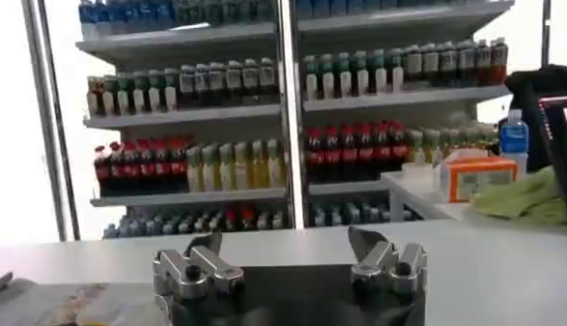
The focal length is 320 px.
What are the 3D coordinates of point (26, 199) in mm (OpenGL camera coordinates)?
(-1760, -251, -2142)

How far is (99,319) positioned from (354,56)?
131.9 cm

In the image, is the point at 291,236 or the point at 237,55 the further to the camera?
the point at 237,55

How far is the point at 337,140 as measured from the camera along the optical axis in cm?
140.3

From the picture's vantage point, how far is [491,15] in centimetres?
141.2

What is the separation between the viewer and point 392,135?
138.4 centimetres

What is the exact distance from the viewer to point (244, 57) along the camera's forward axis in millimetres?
1647

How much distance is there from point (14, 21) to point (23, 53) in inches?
7.80

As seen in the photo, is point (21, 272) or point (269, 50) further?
point (269, 50)

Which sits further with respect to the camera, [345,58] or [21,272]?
[345,58]

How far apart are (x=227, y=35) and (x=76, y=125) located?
4.368ft

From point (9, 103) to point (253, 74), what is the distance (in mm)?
1808

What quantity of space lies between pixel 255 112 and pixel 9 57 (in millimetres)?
1841

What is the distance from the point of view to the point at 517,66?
1.706m

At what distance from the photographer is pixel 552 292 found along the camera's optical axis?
1.209 feet

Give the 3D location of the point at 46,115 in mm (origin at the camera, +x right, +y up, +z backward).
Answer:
(-1536, 306, -2045)

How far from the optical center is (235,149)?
1.424 meters

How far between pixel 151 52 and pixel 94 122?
16.61 inches

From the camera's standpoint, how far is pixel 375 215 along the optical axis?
1.382 meters

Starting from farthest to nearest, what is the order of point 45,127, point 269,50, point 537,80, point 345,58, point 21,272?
point 45,127 > point 269,50 > point 345,58 > point 537,80 > point 21,272

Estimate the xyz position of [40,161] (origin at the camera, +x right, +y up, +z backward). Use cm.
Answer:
(-163.5, 1.3, -210.9)

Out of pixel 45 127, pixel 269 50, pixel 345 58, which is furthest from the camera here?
pixel 45 127

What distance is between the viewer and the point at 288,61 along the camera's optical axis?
4.006 ft
